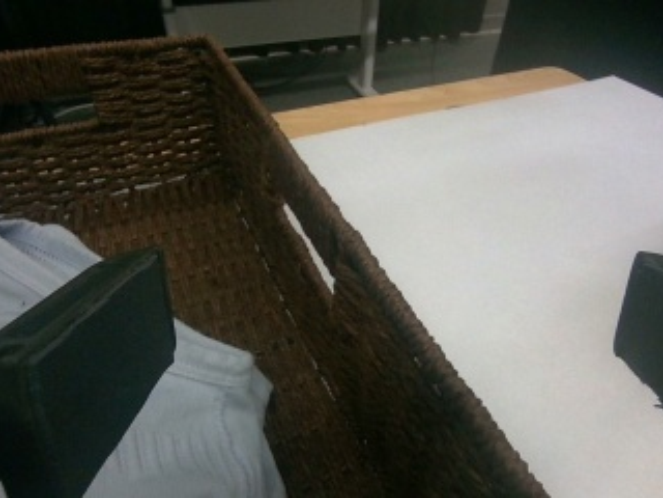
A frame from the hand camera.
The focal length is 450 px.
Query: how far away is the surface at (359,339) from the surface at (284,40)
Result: 1825 mm.
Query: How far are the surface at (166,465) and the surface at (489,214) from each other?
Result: 307 mm.
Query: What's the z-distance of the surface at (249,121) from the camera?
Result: 267 mm.
